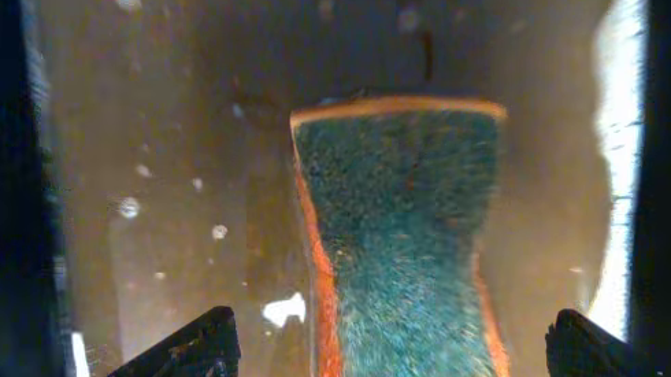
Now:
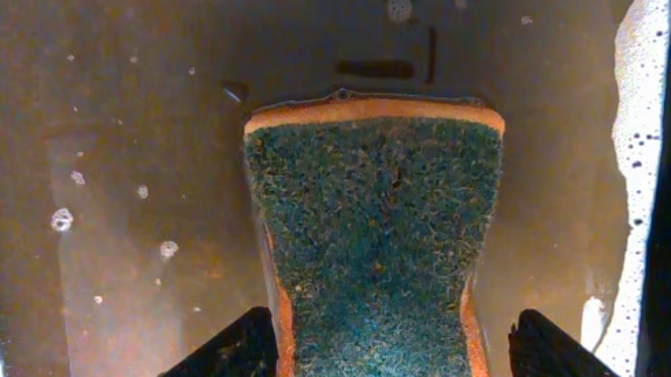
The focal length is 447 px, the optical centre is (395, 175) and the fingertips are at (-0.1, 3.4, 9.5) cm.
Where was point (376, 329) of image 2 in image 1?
[402, 290]
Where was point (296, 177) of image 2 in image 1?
[336, 161]
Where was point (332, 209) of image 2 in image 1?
[364, 187]
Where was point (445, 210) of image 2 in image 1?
[457, 185]
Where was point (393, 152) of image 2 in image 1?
[413, 138]
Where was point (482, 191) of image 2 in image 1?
[487, 168]
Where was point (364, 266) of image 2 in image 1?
[391, 236]
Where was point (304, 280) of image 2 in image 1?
[344, 246]
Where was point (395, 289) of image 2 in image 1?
[417, 254]
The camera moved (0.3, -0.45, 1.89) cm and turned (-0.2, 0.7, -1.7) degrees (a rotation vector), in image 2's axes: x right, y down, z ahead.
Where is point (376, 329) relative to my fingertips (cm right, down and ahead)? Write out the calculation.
In image 1: (402, 290)
Lens distortion: small
Corrected for the turn = (402, 290) rotated by (0.2, -0.7, 1.7) degrees = (393, 288)
Parallax in y = 288 − 329 = -41 px
Pixels from centre = 288 − 175 = 113 px
Depth = (focal length × move down − pixels from centre × move ahead) / parallax = (447 × (-0.45) − 113 × 1.89) / (-41) = (-201.15 − 213.57) / (-41) = -414.72 / (-41) = 10.1 cm
Right of the camera = (x − centre x) × depth / focal length = (376 − 395) × 10.1 / 447 = -0.4 cm
Down from the camera = (y − centre y) × depth / focal length = (329 − 175) × 10.1 / 447 = 3.5 cm
From the fingertips = (right, down, depth) − fingertips = (-0.4, 3.5, 10.1) − (-0.1, 3.4, 9.5) = (-0.3, 0.1, 0.6) cm
Between the fingers? yes
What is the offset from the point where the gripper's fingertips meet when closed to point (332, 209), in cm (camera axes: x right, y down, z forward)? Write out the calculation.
In image 1: (364, 187)
Lens distortion: small
Corrected for the turn = (364, 187) rotated by (0.2, -0.7, 1.7) degrees = (358, 184)
Parallax in x = 358 − 332 = 26 px
Pixels from centre = 358 − 395 = -37 px
Depth = (focal length × move right − pixels from centre × move ahead) / parallax = (447 × 0.3 − (-37) × 1.89) / 26 = (134.1 − (-69.93)) / 26 = 204.03 / 26 = 7.8 cm
Right of the camera = (x − centre x) × depth / focal length = (332 − 395) × 7.8 / 447 = -1.1 cm
Down from the camera = (y − centre y) × depth / focal length = (209 − 175) × 7.8 / 447 = 0.6 cm
From the fingertips = (right, down, depth) − fingertips = (-1.1, 0.6, 7.8) − (-0.1, 3.4, 9.5) = (-1.0, -2.8, -1.7) cm
Between the fingers? no
